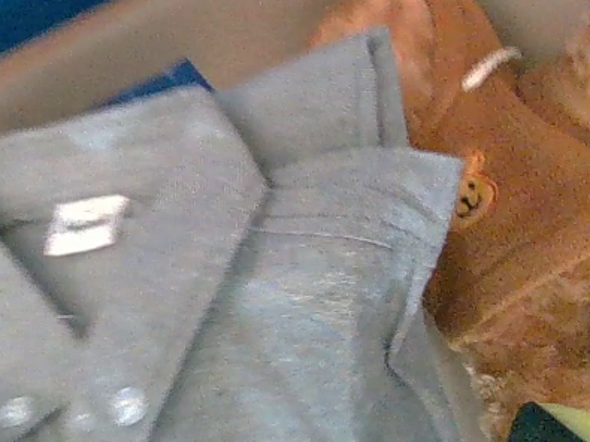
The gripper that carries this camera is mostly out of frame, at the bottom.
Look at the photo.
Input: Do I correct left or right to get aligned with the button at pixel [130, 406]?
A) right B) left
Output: B
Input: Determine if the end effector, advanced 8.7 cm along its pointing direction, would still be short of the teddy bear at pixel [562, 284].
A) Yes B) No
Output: A
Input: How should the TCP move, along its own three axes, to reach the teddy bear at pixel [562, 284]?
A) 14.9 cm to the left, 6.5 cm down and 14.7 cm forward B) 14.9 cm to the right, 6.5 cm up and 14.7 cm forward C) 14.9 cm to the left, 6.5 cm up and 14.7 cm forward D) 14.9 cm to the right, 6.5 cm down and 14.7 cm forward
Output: D
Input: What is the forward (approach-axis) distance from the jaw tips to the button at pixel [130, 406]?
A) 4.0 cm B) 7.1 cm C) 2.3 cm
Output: B
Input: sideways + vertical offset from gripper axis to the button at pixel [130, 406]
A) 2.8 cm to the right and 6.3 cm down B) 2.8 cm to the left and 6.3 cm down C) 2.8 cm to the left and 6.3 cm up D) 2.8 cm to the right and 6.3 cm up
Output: B
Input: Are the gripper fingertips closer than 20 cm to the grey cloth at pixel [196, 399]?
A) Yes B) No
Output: A
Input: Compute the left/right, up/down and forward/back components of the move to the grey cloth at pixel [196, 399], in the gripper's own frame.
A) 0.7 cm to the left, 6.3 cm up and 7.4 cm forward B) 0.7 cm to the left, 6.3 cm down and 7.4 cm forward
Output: B
